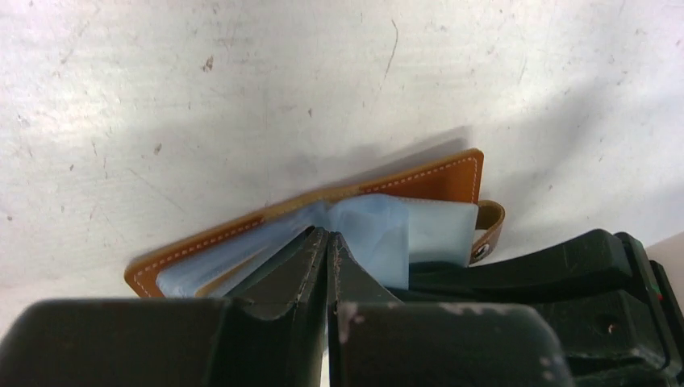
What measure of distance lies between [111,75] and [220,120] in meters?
0.03

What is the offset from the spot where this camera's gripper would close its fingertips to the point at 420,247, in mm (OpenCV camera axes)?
(45, 8, 23)

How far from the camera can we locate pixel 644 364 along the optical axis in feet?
0.36

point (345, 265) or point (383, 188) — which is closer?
point (345, 265)

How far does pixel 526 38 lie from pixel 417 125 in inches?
2.29

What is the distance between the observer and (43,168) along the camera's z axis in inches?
4.30

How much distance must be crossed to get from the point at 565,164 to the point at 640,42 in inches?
2.70

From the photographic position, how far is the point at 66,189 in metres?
0.12

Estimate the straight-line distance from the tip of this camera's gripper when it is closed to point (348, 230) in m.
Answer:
0.01

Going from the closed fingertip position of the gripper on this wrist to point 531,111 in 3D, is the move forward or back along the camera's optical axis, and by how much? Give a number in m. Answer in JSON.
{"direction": "forward", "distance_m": 0.022}

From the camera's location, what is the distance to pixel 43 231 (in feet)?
0.39

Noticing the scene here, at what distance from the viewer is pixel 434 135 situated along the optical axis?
0.16 meters

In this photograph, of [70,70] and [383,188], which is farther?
[383,188]

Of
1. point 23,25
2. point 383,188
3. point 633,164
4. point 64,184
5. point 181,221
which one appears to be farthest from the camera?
point 633,164

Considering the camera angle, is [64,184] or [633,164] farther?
[633,164]

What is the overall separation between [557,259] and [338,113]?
0.11 metres

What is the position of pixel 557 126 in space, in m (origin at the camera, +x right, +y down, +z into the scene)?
(0.117, -0.038, 0.185)

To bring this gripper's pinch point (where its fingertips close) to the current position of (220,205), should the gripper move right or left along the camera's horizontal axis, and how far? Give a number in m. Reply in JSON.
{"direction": "left", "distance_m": 0.043}

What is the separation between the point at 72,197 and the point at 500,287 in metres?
0.17

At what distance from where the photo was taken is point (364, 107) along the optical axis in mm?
138

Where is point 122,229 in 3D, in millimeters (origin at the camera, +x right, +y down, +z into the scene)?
(-82, 12, 130)

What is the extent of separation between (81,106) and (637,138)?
29.0 cm

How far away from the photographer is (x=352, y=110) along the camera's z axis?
13.6 centimetres

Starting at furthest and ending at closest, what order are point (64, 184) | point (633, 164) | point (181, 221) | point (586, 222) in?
point (586, 222) > point (633, 164) > point (181, 221) > point (64, 184)

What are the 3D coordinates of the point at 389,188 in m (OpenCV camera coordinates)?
(0.023, -0.005, 0.163)

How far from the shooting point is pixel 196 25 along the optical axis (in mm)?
102

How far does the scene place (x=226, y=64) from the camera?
0.11 m
